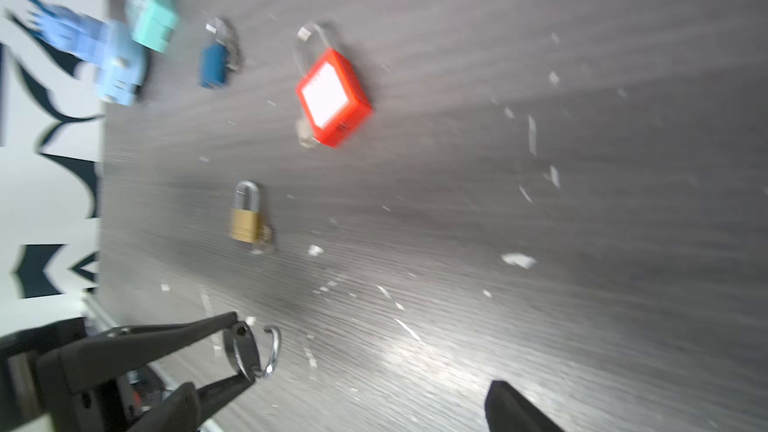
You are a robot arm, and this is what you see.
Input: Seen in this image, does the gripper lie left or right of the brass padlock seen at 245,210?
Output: right
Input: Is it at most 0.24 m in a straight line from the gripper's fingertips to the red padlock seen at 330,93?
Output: yes
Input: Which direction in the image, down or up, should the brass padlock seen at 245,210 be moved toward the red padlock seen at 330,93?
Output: up
